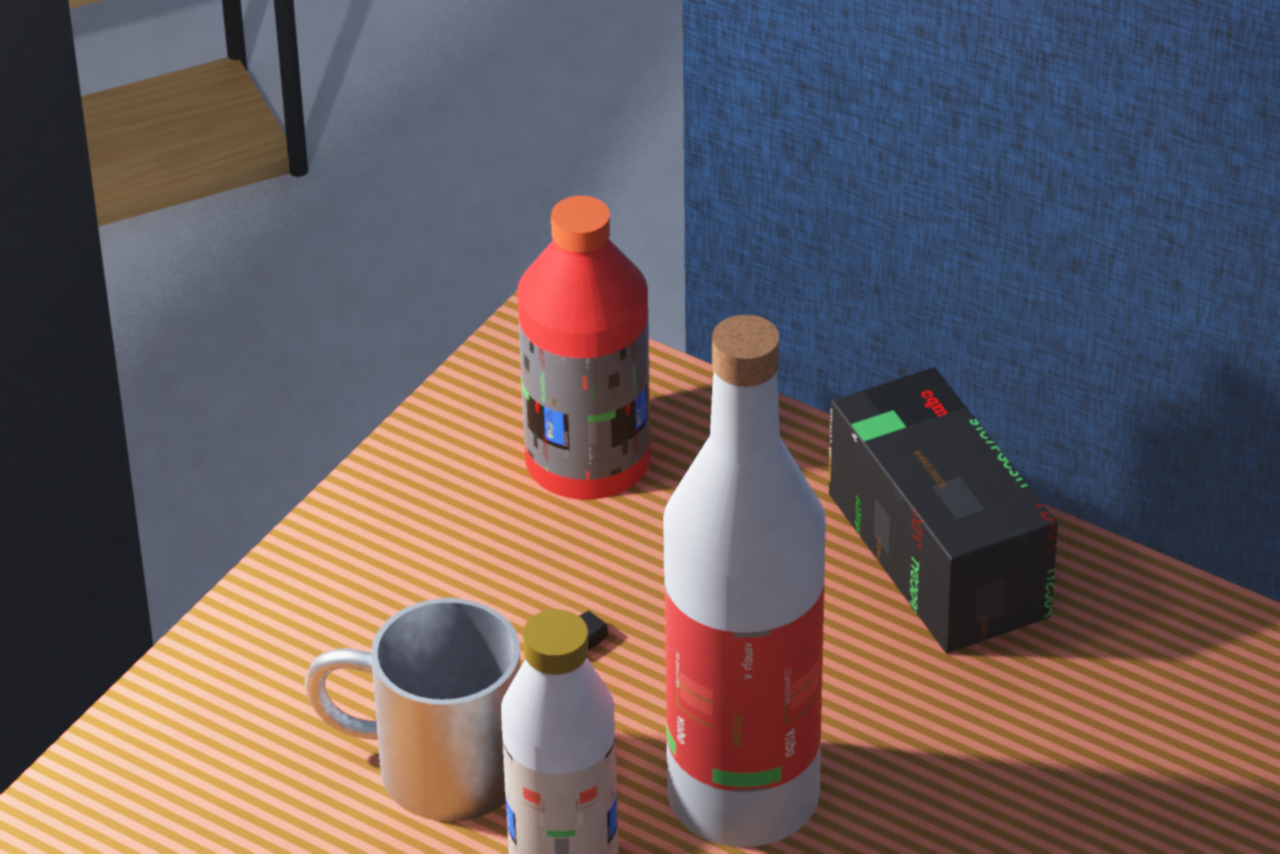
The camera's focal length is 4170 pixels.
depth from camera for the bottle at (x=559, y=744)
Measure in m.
It's 1.94 metres away.
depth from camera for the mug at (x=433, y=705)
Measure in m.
It's 2.01 metres away.
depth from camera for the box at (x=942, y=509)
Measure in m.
It's 2.13 metres away.
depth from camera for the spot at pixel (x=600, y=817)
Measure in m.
It's 1.99 metres away.
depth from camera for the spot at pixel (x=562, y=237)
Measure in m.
It's 2.14 metres away.
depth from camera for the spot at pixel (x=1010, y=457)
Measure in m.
It's 2.51 metres away.
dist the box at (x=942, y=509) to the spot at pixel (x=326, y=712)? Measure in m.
Somewhere around 0.33 metres.
